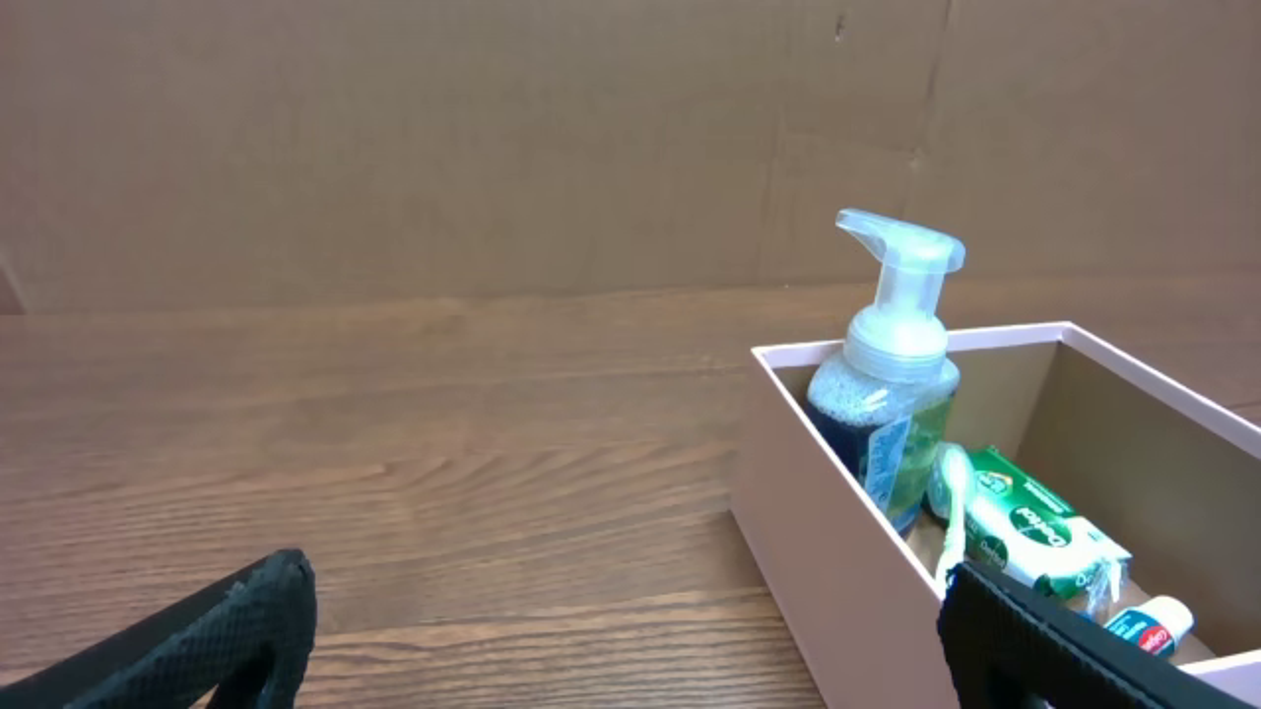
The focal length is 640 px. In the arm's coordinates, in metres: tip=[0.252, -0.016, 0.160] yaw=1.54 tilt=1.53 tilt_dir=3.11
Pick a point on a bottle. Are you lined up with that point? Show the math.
Bottle: pixel (887, 383)
Spot straight below the gripper: below the image
Gap right in the image ≈ 0.112 m
Gap up in the image ≈ 0.170 m
Image right, in the arm's axes = (cos(yaw), sin(yaw)) = (cos(1.54), sin(1.54)) = (0.031, 1.000)
Image up, in the arm's axes = (-sin(yaw), cos(yaw)) = (-1.000, 0.031)
Move = gap right × image right + gap up × image up = 0.112 × (0.031, 1.000) + 0.170 × (-1.000, 0.031) = (-0.167, 0.117) m
Goal = tip + move = (0.252, -0.016) + (-0.167, 0.117) = (0.085, 0.101) m
Length of the move = √((-0.167)² + 0.117²) = 0.204 m
Lined up (within 0.02 m)? 0.204 ≥ 0.02, so no
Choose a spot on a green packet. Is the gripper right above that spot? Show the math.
Green packet: pixel (1031, 538)
Spot straight below the gripper: below the image
Gap right in the image ≈ 0.197 m
Gap up in the image ≈ 0.160 m
Image right, in the arm's axes = (cos(yaw), sin(yaw)) = (cos(1.54), sin(1.54)) = (0.031, 1.000)
Image up, in the arm's axes = (-sin(yaw), cos(yaw)) = (-1.000, 0.031)
Move = gap right × image right + gap up × image up = 0.197 × (0.031, 1.000) + 0.160 × (-1.000, 0.031) = (-0.154, 0.202) m
Goal = tip + move = (0.252, -0.016) + (-0.154, 0.202) = (0.098, 0.186) m
Length of the move = √((-0.154)² + 0.202²) = 0.254 m
Lined up (within 0.02 m)? 0.254 ≥ 0.02, so no
